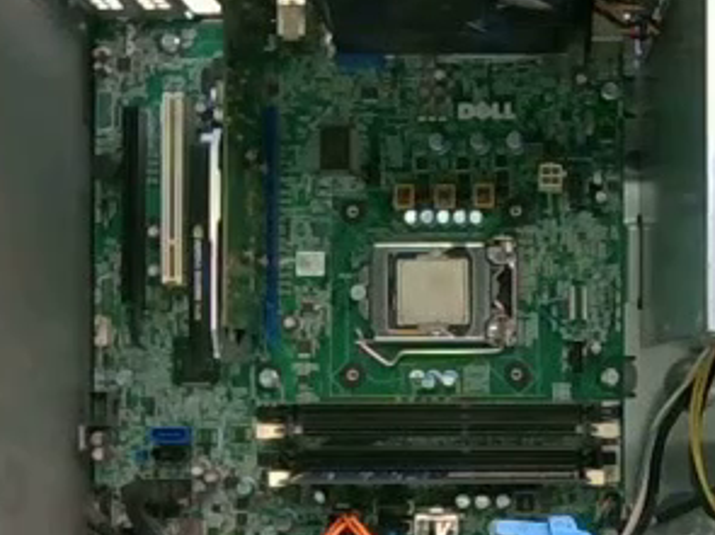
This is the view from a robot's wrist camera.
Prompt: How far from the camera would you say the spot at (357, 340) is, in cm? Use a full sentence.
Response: The spot at (357, 340) has a depth from the camera of 44 cm.

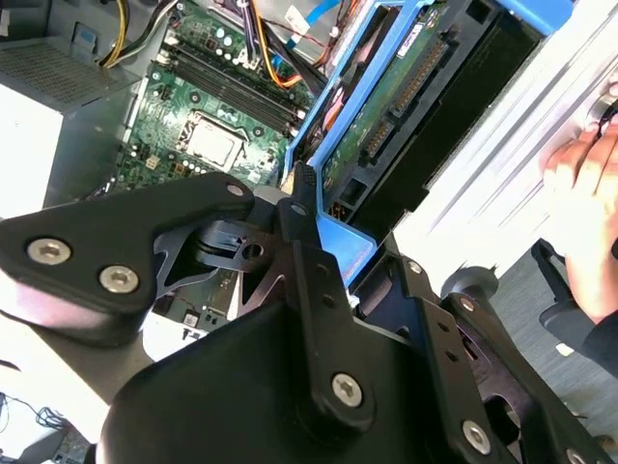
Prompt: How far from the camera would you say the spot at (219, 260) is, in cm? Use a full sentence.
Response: The spot at (219, 260) has a depth from the camera of 11 cm.

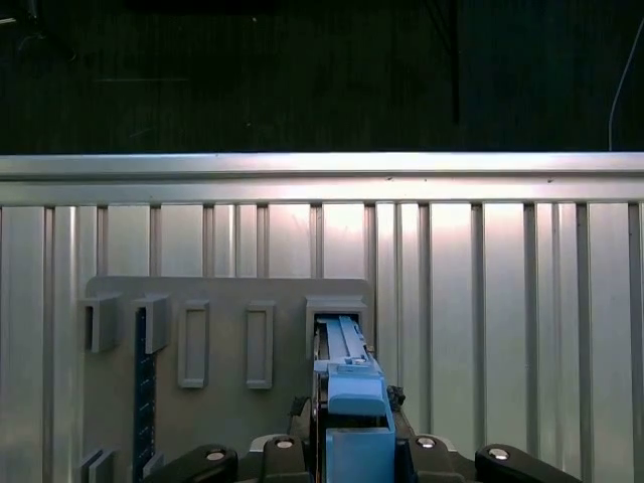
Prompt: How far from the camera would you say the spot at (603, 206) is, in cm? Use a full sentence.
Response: The spot at (603, 206) has a depth from the camera of 30 cm.

